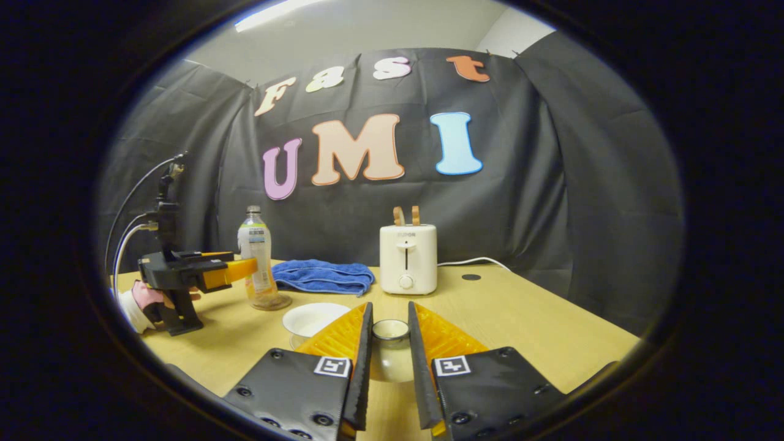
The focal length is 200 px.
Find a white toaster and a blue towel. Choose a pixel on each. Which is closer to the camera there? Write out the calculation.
White toaster: at (407, 241), depth ≈ 42.2 cm
Blue towel: at (314, 276), depth ≈ 46.8 cm
Compare the depths: 42.2 < 46.8
Answer: white toaster
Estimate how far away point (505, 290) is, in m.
0.396
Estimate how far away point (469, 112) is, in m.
0.686
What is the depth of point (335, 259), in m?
0.824
